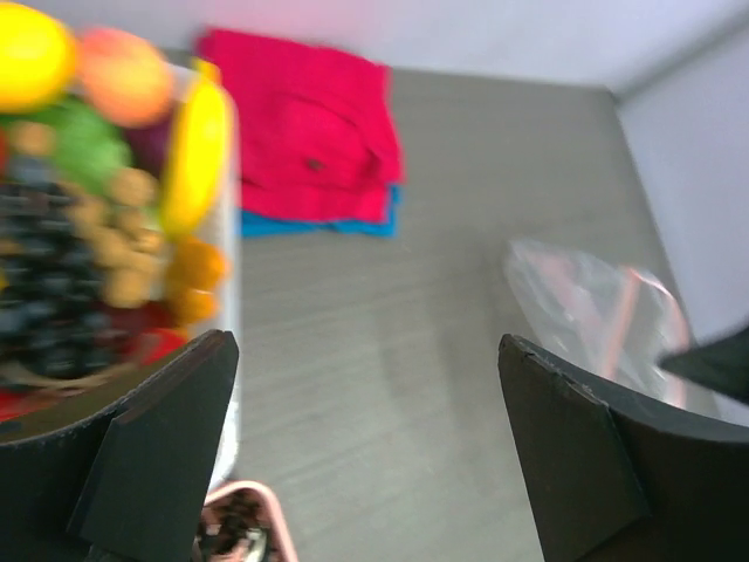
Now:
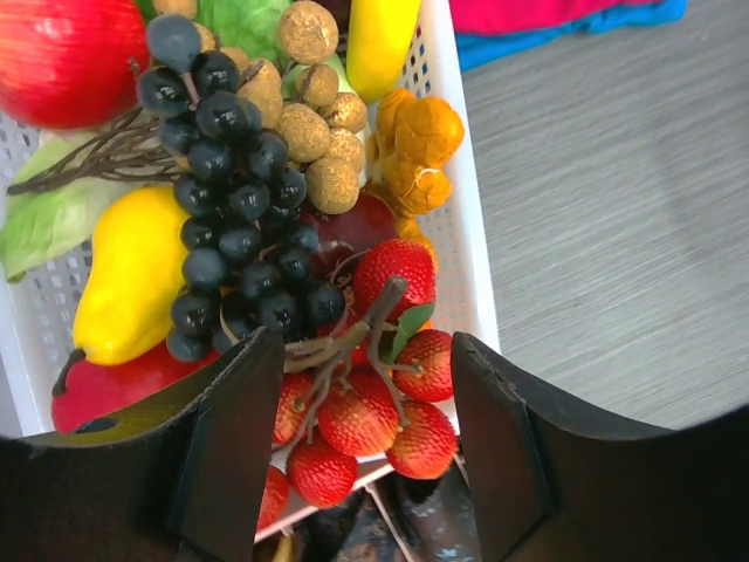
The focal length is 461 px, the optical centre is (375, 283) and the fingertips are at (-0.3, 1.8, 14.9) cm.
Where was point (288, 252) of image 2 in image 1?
[78, 325]
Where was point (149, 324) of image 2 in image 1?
out of view
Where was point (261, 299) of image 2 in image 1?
[48, 349]
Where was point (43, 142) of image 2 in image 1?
out of view
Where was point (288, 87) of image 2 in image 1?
[108, 217]
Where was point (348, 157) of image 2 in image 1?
[143, 272]
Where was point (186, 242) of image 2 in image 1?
out of view
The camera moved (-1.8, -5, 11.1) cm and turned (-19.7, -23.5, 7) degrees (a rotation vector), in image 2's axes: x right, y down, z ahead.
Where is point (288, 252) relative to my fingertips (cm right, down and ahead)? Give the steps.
In image 1: (78, 325)
Lens distortion: small
Corrected for the turn = (78, 325) rotated by (19.7, 23.5, -7) degrees = (295, 189)
Shift in y = 189 - 252 = -63 px
Pixels from centre = 189 - 283 = -94 px
Depth = (focal length * move down - pixels from centre * move ahead) / shift = (461 * (-5) - (-94) * 11.1) / (-63) = (-2305 - (-1043.4)) / (-63) = -1261.6 / (-63) = 20.0 cm
Right of the camera = (x - centre x) * depth / focal length = (288 - 375) * 20.0 / 461 = -3.8 cm
Down from the camera = (y - centre y) * depth / focal length = (252 - 283) * 20.0 / 461 = -1.3 cm
Offset = (right, down, depth) - fingertips = (-3.8, -1.3, 20.0) - (-0.3, 1.8, 14.9) = (-3.5, -3.1, 5.1) cm
Between the fingers? no
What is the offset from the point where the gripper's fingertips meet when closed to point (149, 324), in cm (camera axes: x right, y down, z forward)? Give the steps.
In image 1: out of view, so can't triangulate
Estimated depth: about 19.8 cm
Right of the camera = (x - centre x) * depth / focal length = (149 - 375) * 19.8 / 461 = -9.7 cm
Down from the camera = (y - centre y) * depth / focal length = (324 - 283) * 19.8 / 461 = 1.8 cm
Offset = (right, down, depth) - fingertips = (-9.7, 1.8, 19.8) - (-0.3, 1.8, 14.9) = (-9.4, 0.0, 4.9) cm
Between the fingers? no
